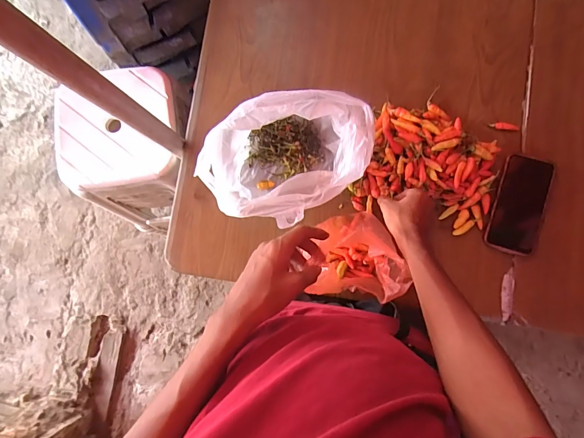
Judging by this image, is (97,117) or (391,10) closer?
(391,10)

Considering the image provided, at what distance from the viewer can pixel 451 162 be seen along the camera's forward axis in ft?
1.920

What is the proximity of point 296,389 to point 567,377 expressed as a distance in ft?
4.669

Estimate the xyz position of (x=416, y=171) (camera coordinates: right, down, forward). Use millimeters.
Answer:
(211, -80, 599)

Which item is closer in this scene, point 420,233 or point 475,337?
point 475,337

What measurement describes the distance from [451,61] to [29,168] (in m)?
1.639

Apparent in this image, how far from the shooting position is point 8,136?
1.523 meters

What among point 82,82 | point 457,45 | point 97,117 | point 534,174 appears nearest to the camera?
point 82,82

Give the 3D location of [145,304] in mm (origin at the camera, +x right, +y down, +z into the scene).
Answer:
(-585, 342, 1405)

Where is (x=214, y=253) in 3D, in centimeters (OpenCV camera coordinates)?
(-14.2, 6.3, 64.7)

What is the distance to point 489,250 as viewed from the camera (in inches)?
23.80

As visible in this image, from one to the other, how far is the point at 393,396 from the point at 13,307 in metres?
1.699

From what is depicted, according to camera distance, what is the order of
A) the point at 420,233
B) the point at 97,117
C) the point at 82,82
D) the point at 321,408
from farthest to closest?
1. the point at 97,117
2. the point at 420,233
3. the point at 82,82
4. the point at 321,408

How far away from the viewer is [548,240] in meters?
0.585

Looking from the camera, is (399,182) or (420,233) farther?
(399,182)

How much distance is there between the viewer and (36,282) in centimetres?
144.3

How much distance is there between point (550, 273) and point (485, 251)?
0.343 ft

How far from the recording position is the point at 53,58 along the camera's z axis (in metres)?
0.373

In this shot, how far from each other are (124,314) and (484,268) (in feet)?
4.268

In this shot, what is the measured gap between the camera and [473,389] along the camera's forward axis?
33.5 centimetres

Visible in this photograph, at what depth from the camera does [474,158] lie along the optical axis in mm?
596

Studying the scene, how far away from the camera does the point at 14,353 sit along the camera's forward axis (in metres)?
1.405

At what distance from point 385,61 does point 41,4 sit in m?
1.798
